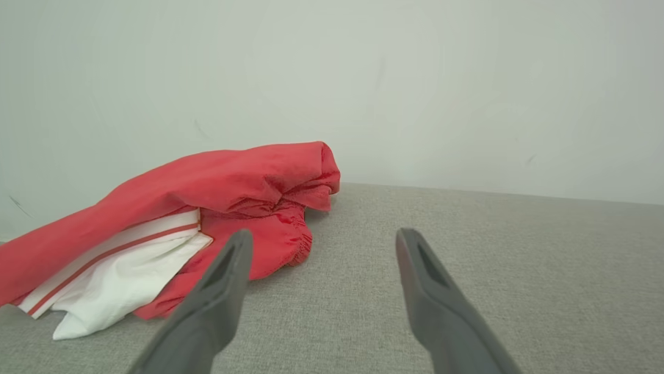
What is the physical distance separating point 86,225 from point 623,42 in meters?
0.724

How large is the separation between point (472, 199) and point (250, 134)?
403 mm

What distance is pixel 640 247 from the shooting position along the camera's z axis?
1.134 feet

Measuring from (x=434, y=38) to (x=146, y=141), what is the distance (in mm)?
544

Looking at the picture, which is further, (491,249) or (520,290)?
(491,249)

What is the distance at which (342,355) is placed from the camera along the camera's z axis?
0.223 metres

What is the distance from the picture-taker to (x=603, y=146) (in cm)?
60.6

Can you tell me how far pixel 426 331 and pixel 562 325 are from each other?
0.742 ft

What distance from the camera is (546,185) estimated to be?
63.9 cm

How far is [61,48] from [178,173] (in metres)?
0.552

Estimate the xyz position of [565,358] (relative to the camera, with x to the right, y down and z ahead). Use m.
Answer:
(0.154, 0.112, 0.222)

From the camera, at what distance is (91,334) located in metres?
0.239

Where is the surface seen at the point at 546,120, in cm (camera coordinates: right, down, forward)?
(35.0, -10.8, 60.1)

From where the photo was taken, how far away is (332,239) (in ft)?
1.122

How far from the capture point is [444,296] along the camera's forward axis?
0.082 metres

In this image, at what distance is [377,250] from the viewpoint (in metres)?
0.326

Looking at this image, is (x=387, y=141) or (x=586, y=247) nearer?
(x=586, y=247)

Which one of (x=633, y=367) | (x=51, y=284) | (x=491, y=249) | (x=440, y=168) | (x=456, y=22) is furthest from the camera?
(x=440, y=168)

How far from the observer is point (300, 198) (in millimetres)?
341

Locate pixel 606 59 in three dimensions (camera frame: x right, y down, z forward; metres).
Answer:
(0.416, -0.192, 0.561)

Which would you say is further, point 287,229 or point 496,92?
point 496,92

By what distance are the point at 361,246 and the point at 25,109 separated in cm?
76.3

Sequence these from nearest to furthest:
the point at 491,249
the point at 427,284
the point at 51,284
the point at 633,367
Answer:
the point at 427,284 → the point at 633,367 → the point at 51,284 → the point at 491,249
